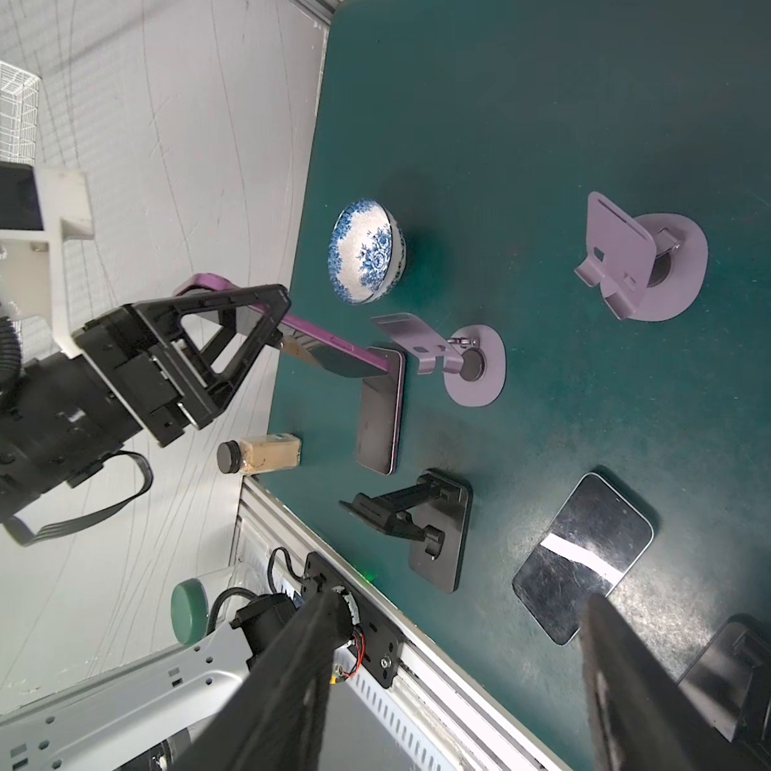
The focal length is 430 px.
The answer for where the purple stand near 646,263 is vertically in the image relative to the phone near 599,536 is up.
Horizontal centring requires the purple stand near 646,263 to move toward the left.
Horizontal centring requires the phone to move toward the left.
